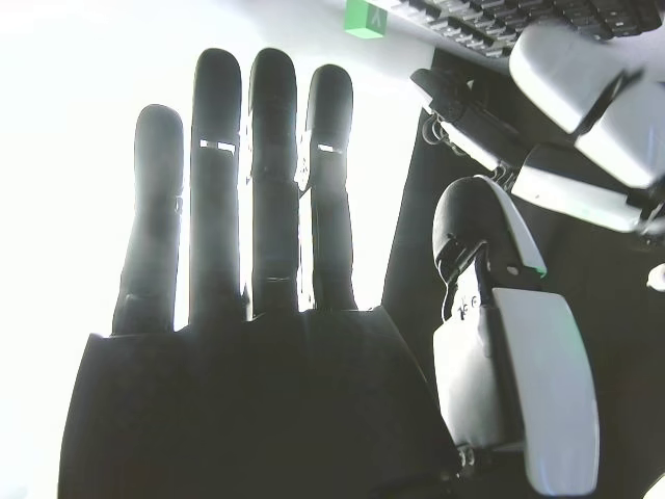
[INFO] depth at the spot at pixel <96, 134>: 302 mm.
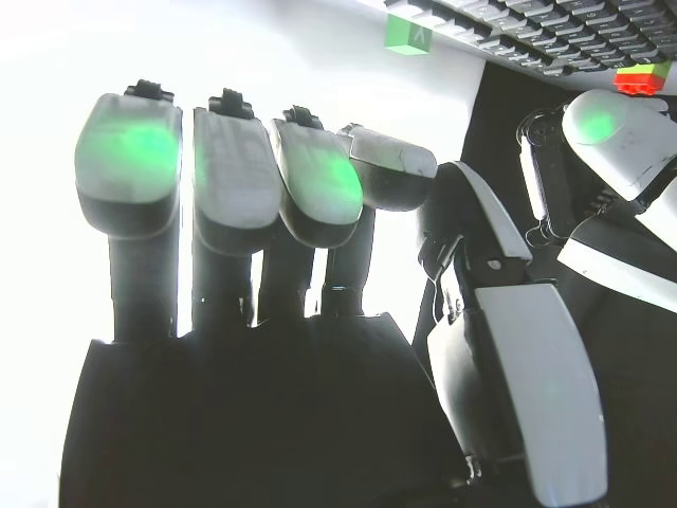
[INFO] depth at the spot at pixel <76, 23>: 243 mm.
